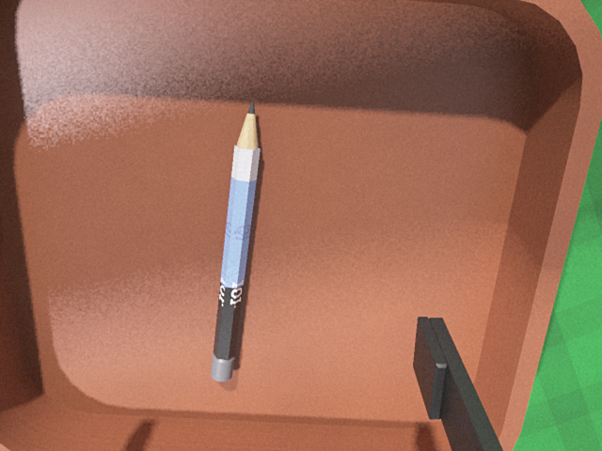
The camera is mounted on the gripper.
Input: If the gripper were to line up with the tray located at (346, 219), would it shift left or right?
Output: Right.
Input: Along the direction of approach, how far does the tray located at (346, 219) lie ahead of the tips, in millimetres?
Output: About 64 millimetres.
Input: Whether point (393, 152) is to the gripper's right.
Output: Yes.
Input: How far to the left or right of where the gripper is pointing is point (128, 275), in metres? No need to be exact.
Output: 0.04 metres to the left.
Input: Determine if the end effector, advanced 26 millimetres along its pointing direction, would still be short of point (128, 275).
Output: Yes.
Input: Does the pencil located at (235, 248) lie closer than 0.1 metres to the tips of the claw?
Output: Yes.
